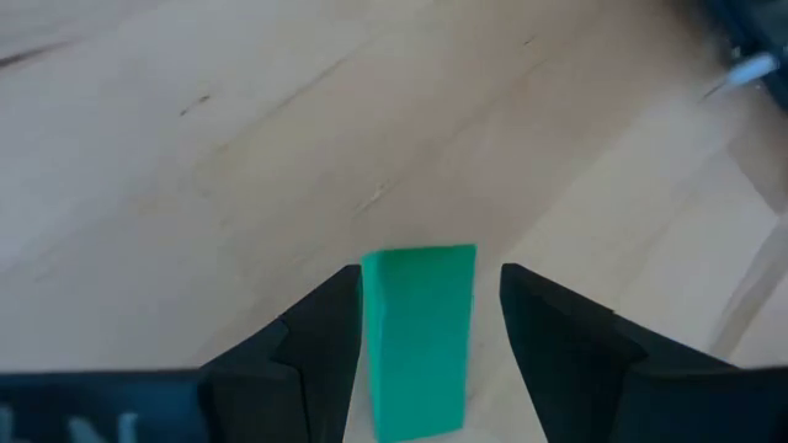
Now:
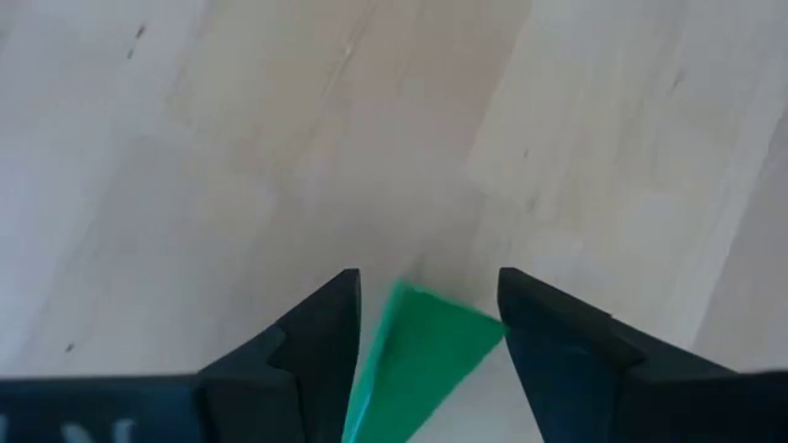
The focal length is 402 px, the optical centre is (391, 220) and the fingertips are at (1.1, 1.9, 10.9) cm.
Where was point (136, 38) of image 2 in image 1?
[199, 102]
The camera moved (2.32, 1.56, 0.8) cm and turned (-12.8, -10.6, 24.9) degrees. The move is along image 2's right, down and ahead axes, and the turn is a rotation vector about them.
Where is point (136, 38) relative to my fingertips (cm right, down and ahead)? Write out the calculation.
In image 1: (199, 102)
Lens distortion: small
Corrected for the turn = (199, 102) rotated by (12.8, 10.6, -24.9) degrees = (223, 92)
Parallax in x = 223 - 136 = 87 px
Pixels from centre = 223 - 391 = -168 px
Depth = (focal length * move right - pixels from centre * move ahead) / parallax = (402 * 2.32 - (-168) * 0.8) / 87 = (932.64 - (-134.4)) / 87 = 1067.04 / 87 = 12.3 cm
Right of the camera = (x - centre x) * depth / focal length = (136 - 391) * 12.3 / 402 = -7.8 cm
Down from the camera = (y - centre y) * depth / focal length = (38 - 220) * 12.3 / 402 = -5.6 cm
From the fingertips = (right, down, depth) - fingertips = (-7.8, -5.6, 12.3) - (1.1, 1.9, 10.9) = (-8.9, -7.5, 1.4) cm
Is that point where the fingertips would close? no
